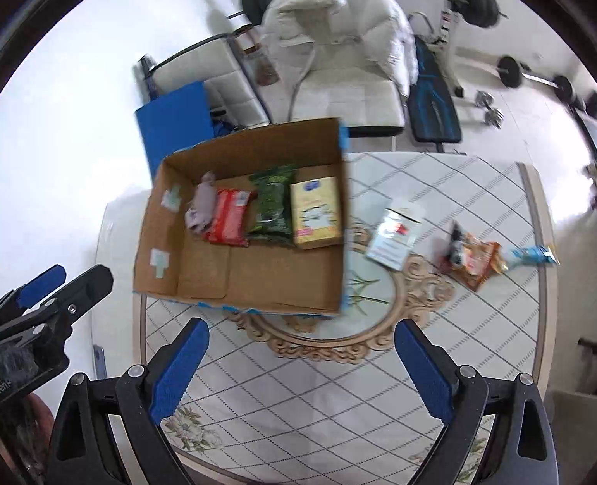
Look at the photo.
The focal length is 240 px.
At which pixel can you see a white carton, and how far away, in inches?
column 394, row 233, 13.3 in

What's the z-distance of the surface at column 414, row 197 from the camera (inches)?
13.8

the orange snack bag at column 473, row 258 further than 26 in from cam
no

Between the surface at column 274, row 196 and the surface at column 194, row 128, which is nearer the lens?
surface at column 274, row 196

